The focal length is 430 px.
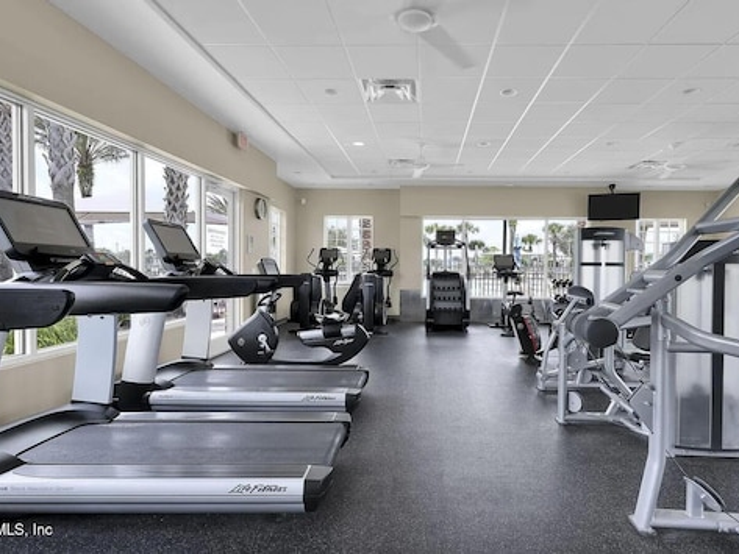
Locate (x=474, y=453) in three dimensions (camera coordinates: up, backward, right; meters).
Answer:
(-1.07, -2.59, 0.65)

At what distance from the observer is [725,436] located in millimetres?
2382

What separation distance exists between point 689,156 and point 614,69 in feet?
12.2

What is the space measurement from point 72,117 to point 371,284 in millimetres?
4697

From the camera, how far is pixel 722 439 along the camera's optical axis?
2387 millimetres

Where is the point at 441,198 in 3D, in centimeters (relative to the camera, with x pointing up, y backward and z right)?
(159, -869, 149)

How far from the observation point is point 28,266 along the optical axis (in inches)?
84.4

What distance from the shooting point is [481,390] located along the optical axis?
390 cm

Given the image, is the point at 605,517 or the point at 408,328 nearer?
the point at 605,517

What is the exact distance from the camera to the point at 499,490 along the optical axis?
2.14 meters

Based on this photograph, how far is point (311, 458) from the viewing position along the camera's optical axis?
2.14m

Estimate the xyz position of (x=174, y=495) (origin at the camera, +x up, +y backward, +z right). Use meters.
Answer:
(-0.90, -1.87, -0.79)

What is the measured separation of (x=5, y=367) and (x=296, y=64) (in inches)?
117

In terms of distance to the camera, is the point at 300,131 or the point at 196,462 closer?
the point at 196,462

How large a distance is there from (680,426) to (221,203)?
6013 mm

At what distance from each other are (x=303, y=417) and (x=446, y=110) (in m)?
3.45

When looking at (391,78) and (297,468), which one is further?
(391,78)

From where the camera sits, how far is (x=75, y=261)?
7.36 feet

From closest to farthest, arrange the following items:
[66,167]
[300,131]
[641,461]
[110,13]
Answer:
[641,461], [110,13], [66,167], [300,131]

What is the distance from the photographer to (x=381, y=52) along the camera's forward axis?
3.37m

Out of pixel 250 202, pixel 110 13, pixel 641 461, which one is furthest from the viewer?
pixel 250 202

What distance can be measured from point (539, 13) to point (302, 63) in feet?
6.24

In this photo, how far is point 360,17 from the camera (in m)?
2.93
